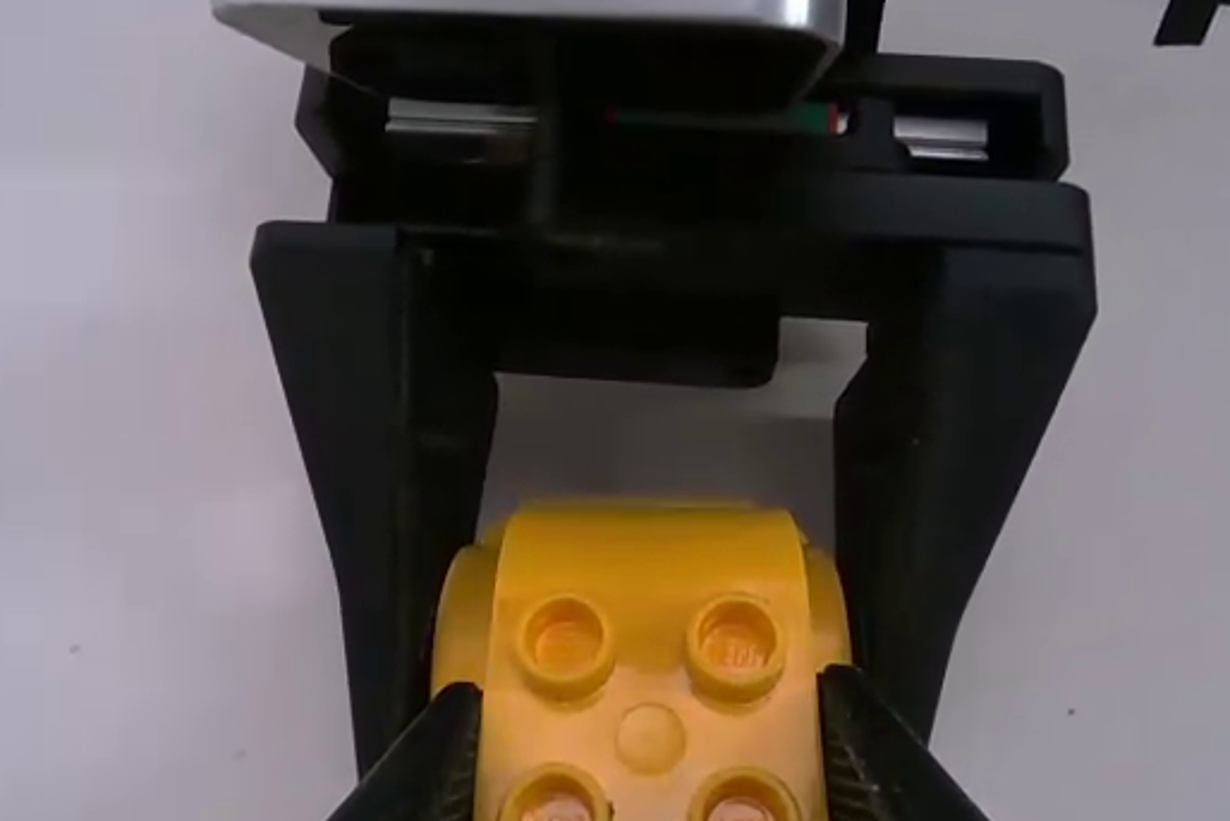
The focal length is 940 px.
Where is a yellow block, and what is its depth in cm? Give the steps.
Position in the image: (647, 645)
Edges: (484, 728), (817, 728)
Size in the image = 817 − 484 = 333 px
True size ≈ 3.1 cm
Depth = focal length × true size ÷ size in the image = 940 × 3.1 ÷ 333 = 8.8 cm
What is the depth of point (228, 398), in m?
0.19
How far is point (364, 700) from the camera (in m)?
0.12
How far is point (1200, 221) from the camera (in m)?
0.21
